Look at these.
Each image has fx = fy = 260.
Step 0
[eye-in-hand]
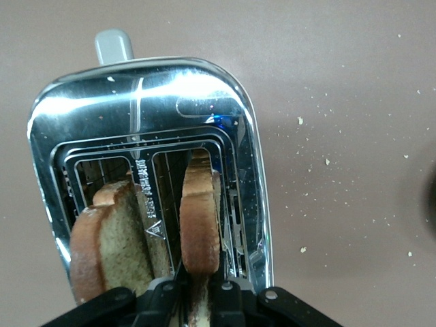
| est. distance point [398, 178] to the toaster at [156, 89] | 34 centimeters |
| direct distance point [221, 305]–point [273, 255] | 31 centimeters |
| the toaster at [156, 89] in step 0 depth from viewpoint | 15 centimeters |
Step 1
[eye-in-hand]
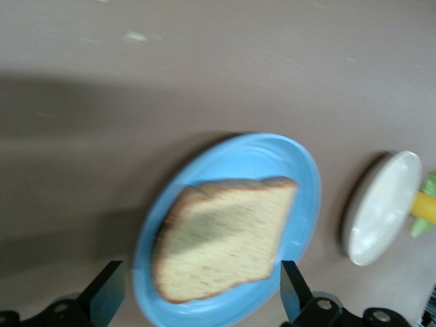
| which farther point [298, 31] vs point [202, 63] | point [298, 31] |
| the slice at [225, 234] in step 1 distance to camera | 23 centimeters |
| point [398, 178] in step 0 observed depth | 35 centimeters |
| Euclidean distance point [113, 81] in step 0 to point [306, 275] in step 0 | 37 centimeters |
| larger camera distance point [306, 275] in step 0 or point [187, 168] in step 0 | point [306, 275] in step 0 |
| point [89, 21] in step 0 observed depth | 31 centimeters |
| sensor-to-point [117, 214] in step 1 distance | 19 centimeters |
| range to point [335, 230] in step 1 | 40 centimeters |
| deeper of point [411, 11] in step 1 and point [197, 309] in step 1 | point [411, 11] in step 1 |
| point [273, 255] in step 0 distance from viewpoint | 39 centimeters |
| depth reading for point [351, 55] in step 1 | 29 centimeters |
